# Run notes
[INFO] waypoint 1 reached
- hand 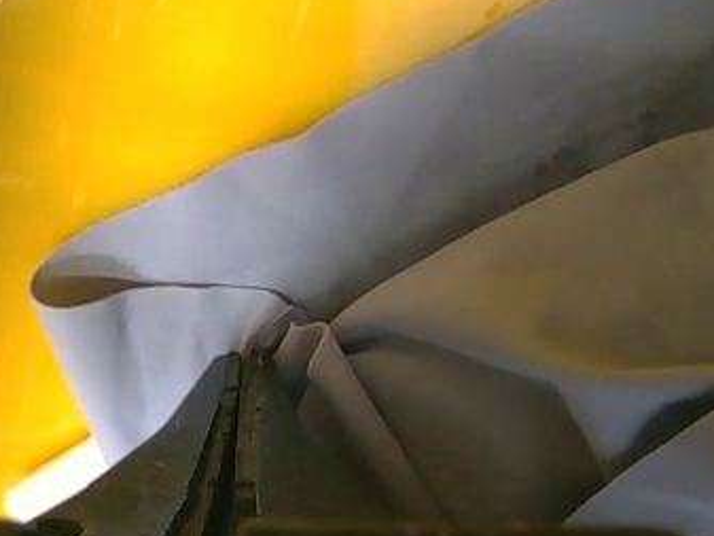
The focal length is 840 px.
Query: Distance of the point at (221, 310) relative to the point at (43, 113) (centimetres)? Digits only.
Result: 4.3
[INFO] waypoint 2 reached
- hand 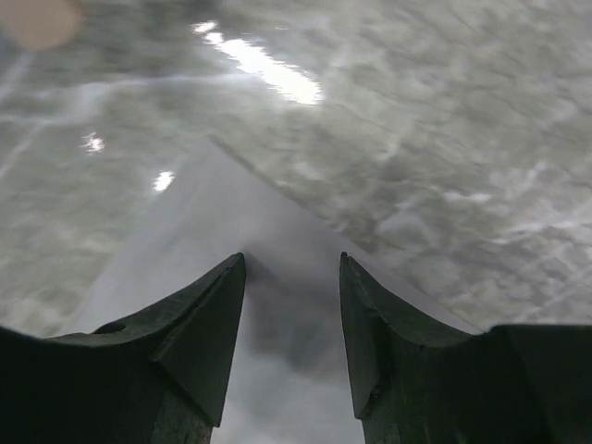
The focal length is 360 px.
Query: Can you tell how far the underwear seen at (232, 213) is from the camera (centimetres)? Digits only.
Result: 15.1
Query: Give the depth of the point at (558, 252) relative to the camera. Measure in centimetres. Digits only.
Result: 14.9
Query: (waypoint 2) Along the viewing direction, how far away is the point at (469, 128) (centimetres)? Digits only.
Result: 14.1
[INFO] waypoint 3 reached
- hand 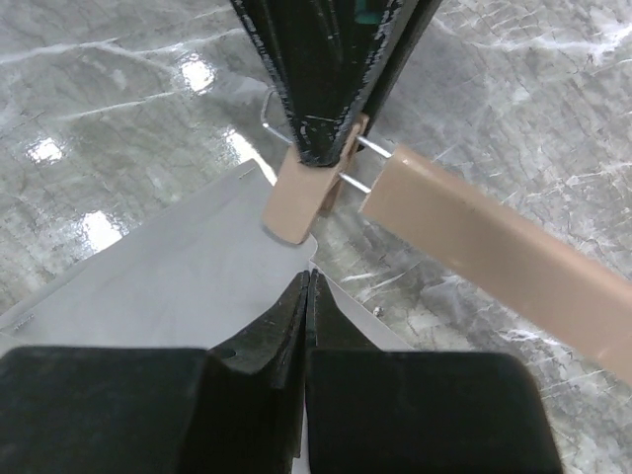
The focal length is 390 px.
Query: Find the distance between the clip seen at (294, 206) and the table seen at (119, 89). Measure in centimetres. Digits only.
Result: 9.8
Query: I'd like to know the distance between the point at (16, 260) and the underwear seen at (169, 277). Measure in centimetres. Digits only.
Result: 6.2
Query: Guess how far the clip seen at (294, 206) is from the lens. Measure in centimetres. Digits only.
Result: 14.8
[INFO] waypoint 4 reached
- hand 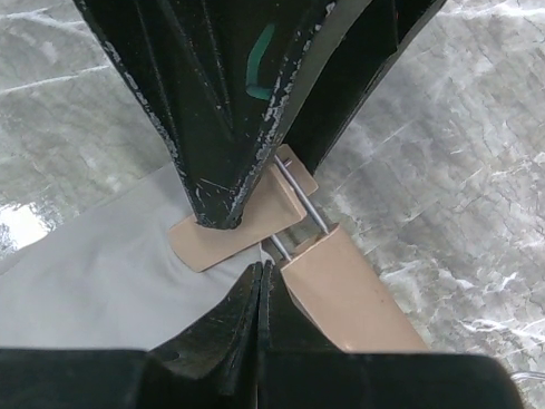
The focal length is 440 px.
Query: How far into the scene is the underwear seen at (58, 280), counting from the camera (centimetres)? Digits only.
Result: 17.4
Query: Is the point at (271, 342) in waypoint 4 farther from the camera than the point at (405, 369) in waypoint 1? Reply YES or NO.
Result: NO
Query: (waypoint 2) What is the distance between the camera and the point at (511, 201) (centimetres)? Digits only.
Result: 14.6
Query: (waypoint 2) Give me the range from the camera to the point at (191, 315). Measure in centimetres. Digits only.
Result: 8.7
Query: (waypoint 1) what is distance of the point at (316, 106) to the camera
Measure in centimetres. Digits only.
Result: 12.7
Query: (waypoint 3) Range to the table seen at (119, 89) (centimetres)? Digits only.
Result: 17.0
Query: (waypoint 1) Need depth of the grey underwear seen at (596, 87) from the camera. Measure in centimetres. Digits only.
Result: 12.6
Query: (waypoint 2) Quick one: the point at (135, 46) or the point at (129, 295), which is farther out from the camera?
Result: point at (129, 295)
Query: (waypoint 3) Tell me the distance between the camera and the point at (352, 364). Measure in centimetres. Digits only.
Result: 3.3
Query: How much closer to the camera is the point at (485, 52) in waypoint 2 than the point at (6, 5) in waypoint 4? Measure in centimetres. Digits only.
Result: 4.7
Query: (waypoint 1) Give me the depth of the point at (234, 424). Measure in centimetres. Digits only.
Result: 11.0
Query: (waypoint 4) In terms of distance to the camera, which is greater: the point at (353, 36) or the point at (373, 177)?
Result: point at (373, 177)
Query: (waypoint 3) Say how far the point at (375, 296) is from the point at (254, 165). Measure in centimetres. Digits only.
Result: 8.4
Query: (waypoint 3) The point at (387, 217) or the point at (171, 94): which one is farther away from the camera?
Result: point at (171, 94)
